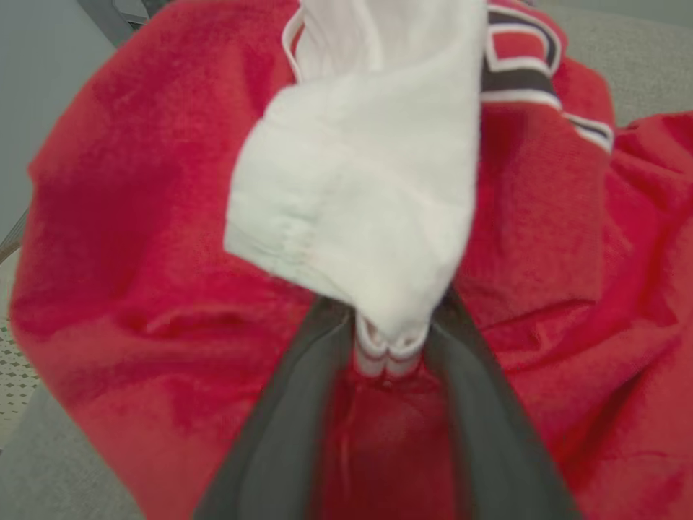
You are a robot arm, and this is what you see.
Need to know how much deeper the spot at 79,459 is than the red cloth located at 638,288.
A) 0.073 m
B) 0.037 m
B
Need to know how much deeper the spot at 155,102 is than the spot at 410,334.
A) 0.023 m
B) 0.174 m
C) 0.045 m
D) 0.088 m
C
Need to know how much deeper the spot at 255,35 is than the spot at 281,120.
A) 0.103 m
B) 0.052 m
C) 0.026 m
B
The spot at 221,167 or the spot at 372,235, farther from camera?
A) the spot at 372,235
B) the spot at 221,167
B
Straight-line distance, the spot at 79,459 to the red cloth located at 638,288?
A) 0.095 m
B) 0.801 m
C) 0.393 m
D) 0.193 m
D
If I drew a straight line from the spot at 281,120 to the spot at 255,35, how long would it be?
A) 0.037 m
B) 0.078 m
B
